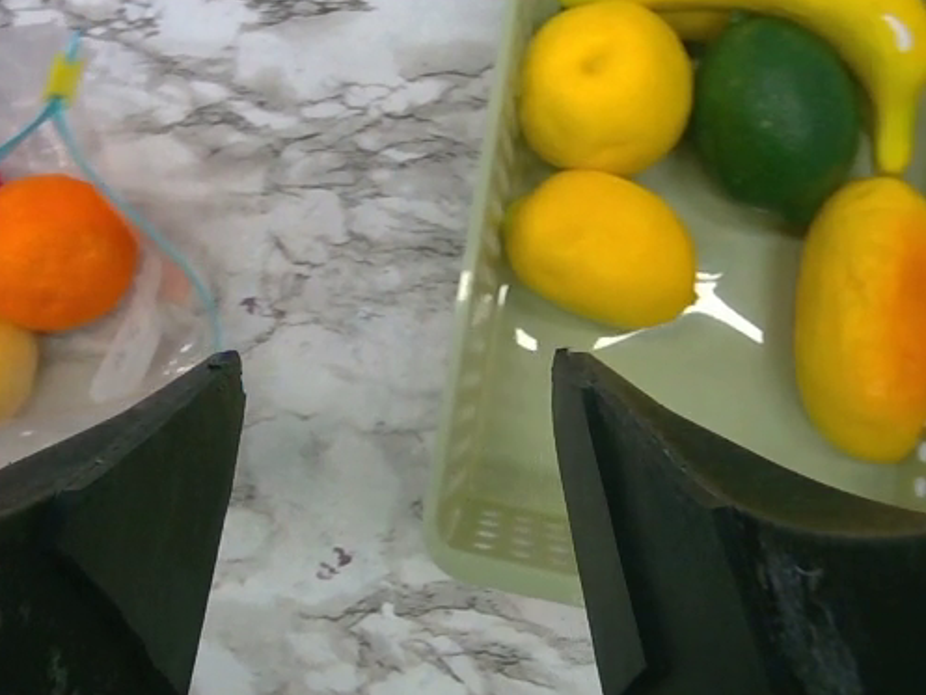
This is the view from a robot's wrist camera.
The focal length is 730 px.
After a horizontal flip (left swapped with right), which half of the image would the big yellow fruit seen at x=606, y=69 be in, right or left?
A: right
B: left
B
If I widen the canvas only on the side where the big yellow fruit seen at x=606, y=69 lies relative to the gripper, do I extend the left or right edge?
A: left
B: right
B
